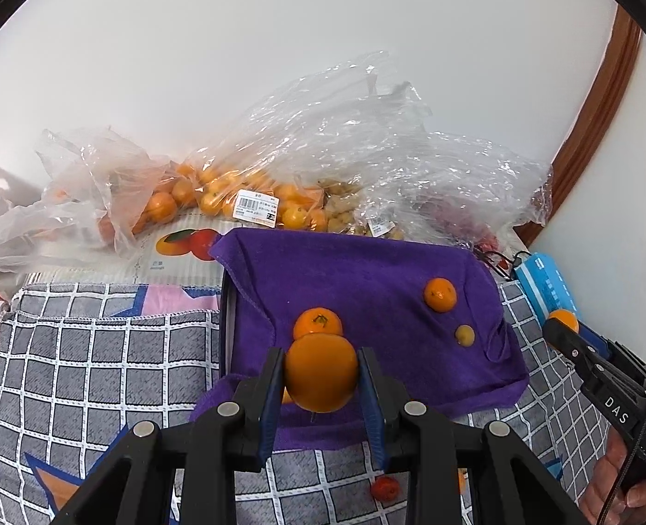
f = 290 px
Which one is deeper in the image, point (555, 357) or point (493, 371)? point (555, 357)
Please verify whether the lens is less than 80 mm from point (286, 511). No.
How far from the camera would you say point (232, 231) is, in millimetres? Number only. 284
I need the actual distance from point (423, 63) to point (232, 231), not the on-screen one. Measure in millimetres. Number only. 349
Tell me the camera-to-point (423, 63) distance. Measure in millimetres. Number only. 316
